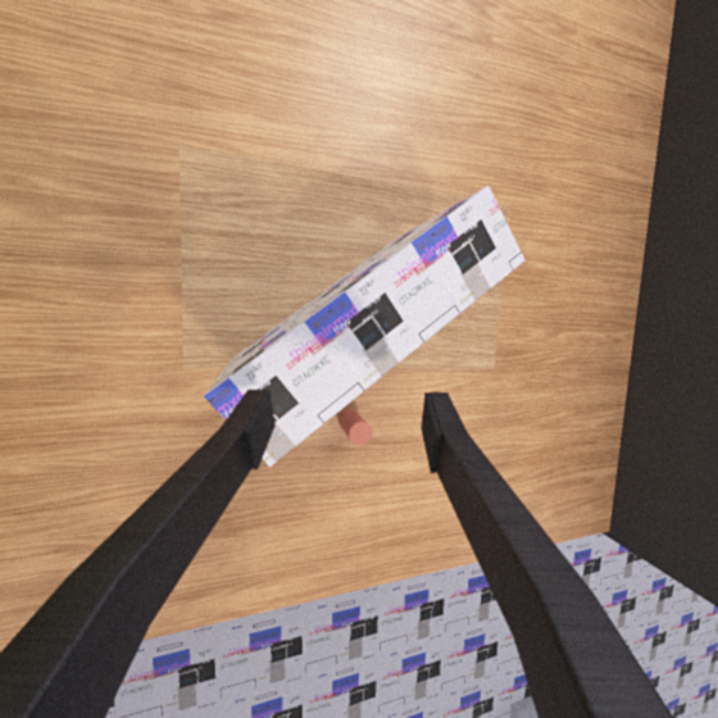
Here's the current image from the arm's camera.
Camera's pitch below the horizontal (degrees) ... 72
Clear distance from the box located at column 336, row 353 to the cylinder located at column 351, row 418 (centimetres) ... 7.2
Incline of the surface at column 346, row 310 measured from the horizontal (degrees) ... 0
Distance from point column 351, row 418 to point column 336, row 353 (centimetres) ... 17.8
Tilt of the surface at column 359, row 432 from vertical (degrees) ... 89
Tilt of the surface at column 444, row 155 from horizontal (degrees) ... 0
